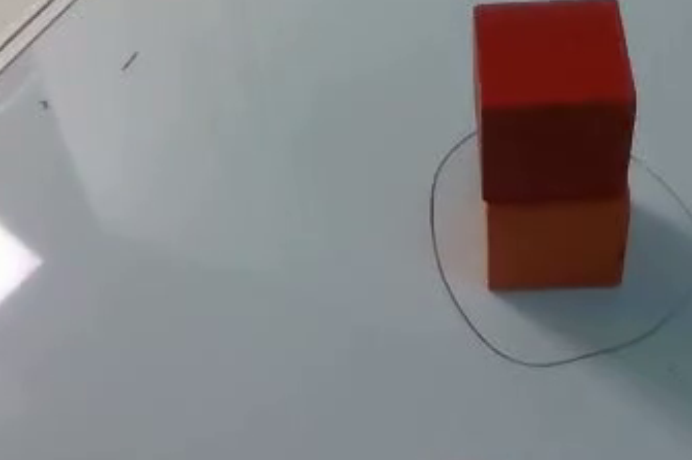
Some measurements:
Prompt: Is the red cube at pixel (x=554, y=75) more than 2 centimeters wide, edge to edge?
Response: yes

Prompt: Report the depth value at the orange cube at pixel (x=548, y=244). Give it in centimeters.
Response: 45.0 centimeters

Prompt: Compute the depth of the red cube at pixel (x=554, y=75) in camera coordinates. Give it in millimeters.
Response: 405 millimeters

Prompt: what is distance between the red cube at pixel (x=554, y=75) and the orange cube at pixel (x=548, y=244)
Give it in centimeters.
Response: 7.1 centimeters

